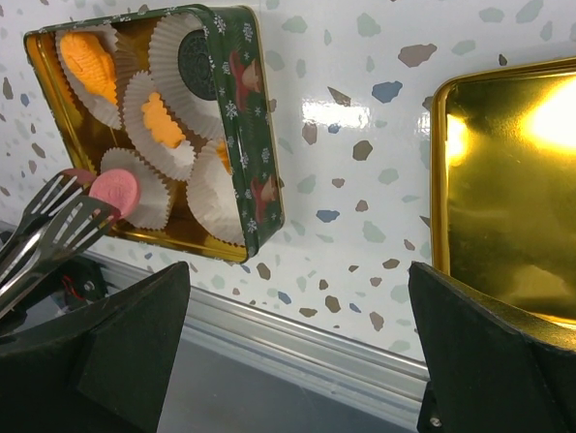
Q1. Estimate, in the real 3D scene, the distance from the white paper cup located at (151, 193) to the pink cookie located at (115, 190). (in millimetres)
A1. About 28 millimetres.

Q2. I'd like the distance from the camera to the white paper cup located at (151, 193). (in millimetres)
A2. About 336 millimetres.

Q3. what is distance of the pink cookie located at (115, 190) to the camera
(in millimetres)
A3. About 326 millimetres.

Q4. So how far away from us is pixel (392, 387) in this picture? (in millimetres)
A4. About 344 millimetres.

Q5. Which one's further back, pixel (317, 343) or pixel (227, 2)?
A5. Pixel (317, 343).

